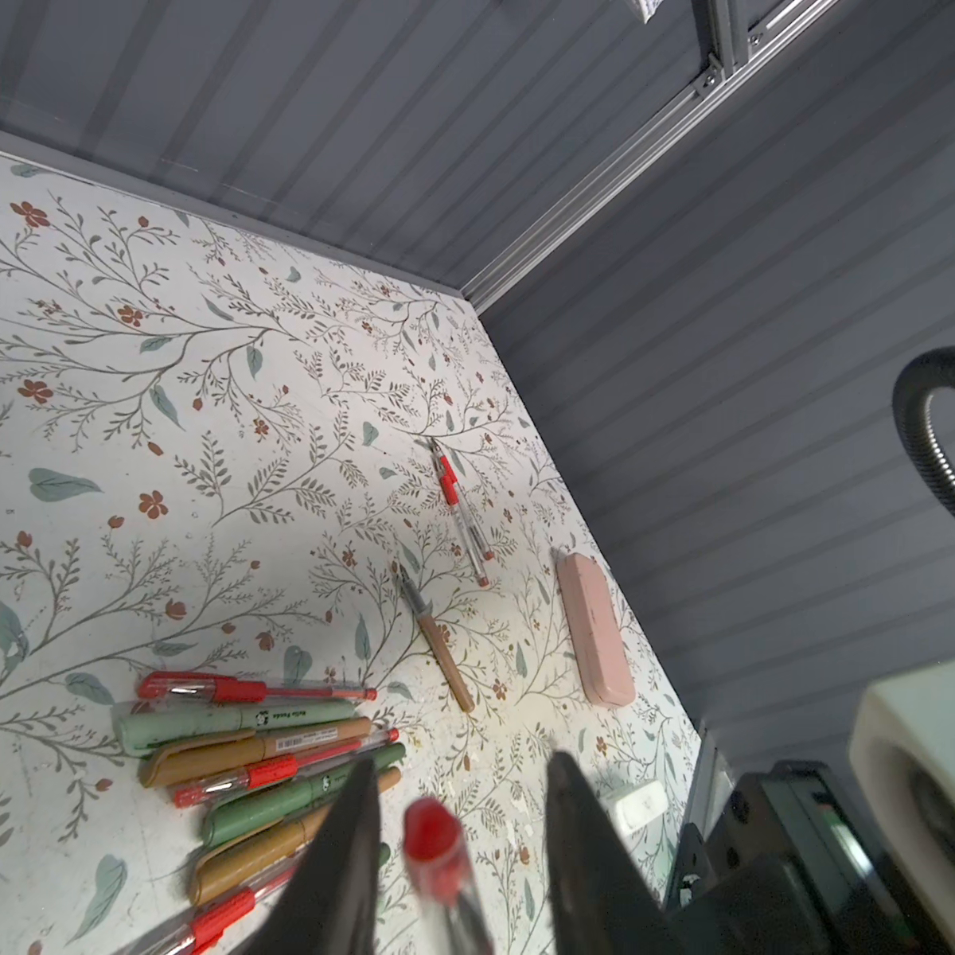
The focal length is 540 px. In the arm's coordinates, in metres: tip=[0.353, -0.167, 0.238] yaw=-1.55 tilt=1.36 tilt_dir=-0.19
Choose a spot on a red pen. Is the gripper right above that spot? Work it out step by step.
Red pen: pixel (181, 684)
Where the gripper would land: (42, 933)
Offset right in the image: about 0.014 m
Offset up in the image: about 0.094 m
Image right, in the arm's axes = (cos(yaw), sin(yaw)) = (cos(-1.55), sin(-1.55)) = (0.021, -1.000)
Image up, in the arm's axes = (-sin(yaw), cos(yaw)) = (1.000, 0.021)
Move = offset right * image right + offset up * image up = 0.014 * (0.021, -1.000) + 0.094 * (1.000, 0.021) = (0.094, -0.012) m
Target = tip + move = (0.353, -0.167) + (0.094, -0.012) = (0.447, -0.179) m
Length of the move = sqrt(0.094^2 + (-0.012)^2) = 0.095 m
Lined up (within 0.02 m)? 0.095 >= 0.02, so no
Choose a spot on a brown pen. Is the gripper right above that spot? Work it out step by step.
Brown pen: pixel (197, 758)
Where the gripper would land: (42, 933)
Offset right in the image: about 0.032 m
Offset up in the image: about 0.064 m
Image right, in the arm's axes = (cos(yaw), sin(yaw)) = (cos(-1.55), sin(-1.55)) = (0.021, -1.000)
Image up, in the arm's axes = (-sin(yaw), cos(yaw)) = (1.000, 0.021)
Move = offset right * image right + offset up * image up = 0.032 * (0.021, -1.000) + 0.064 * (1.000, 0.021) = (0.065, -0.031) m
Target = tip + move = (0.353, -0.167) + (0.065, -0.031) = (0.418, -0.198) m
Length of the move = sqrt(0.065^2 + (-0.031)^2) = 0.072 m
Lined up (within 0.02 m)? 0.072 >= 0.02, so no
